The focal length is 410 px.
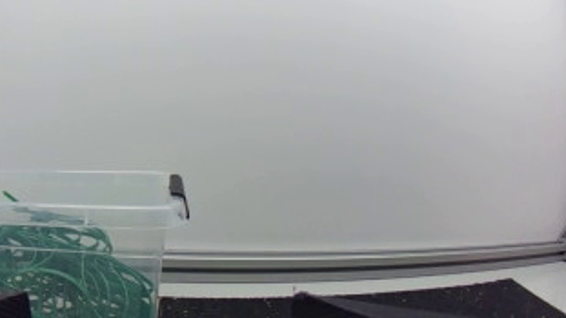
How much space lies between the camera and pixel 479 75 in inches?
29.08

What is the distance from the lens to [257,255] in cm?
62.7

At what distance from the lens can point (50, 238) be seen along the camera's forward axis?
0.265m

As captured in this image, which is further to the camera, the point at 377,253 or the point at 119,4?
the point at 377,253

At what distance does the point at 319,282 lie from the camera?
626mm

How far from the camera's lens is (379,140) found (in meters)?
0.690

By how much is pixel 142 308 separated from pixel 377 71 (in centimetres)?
53.5

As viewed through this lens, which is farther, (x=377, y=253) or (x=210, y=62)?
(x=377, y=253)

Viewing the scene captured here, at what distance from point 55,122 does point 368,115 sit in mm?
499

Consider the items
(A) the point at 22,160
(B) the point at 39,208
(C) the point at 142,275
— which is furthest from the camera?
(A) the point at 22,160

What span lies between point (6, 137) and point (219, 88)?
341mm

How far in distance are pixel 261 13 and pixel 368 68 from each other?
19.6cm

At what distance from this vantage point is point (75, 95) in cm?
55.3

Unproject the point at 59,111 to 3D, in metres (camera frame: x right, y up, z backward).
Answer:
(-0.329, 0.077, -0.549)

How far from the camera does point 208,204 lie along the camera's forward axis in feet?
2.049

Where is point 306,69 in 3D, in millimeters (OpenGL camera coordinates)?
(41, 139, -644)

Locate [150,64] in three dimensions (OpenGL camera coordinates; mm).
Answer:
(-191, 144, -579)

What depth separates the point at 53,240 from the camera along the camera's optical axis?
266mm

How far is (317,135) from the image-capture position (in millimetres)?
660

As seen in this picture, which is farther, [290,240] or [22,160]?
[290,240]

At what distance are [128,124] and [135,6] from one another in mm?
183

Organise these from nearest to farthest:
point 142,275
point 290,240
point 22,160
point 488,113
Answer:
point 142,275 → point 22,160 → point 290,240 → point 488,113

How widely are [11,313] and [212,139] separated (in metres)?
0.545
